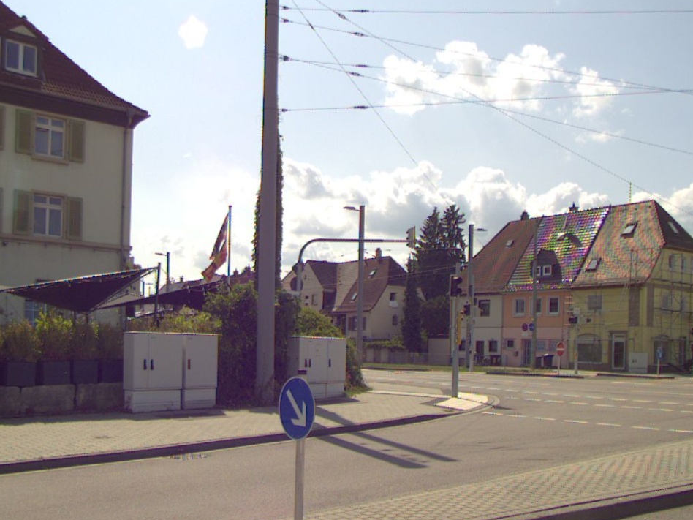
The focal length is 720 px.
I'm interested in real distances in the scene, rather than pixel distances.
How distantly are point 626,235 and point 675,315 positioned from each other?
265 inches

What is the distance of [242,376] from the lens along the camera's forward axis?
16.1m

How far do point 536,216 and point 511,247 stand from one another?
3642mm

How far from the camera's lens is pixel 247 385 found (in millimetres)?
15783

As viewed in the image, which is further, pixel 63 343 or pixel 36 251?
pixel 36 251

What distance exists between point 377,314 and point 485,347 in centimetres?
1585

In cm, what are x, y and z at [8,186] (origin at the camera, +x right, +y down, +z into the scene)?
(-1285, -275, 2647)

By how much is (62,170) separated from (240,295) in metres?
15.4

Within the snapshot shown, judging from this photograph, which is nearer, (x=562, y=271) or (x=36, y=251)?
(x=36, y=251)

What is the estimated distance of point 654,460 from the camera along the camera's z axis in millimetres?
8025

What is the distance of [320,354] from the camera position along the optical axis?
57.8 ft

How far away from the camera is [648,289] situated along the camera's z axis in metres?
54.8

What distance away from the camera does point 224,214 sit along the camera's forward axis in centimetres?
2488

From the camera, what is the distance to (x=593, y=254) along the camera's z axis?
5873 cm

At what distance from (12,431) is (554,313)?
177ft

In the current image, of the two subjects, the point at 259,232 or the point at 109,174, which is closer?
the point at 259,232

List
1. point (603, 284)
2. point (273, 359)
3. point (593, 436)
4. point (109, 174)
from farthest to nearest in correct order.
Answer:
point (603, 284) > point (109, 174) > point (273, 359) > point (593, 436)

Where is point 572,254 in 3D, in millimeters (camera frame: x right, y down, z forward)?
(17858, -276, 60681)

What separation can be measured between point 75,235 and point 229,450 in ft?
68.8

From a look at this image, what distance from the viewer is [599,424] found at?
1258cm

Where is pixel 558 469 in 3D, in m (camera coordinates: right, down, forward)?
(2.07, 1.99, 7.23)

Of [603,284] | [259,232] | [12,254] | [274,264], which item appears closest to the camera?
[259,232]

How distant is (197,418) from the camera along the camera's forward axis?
11824 mm
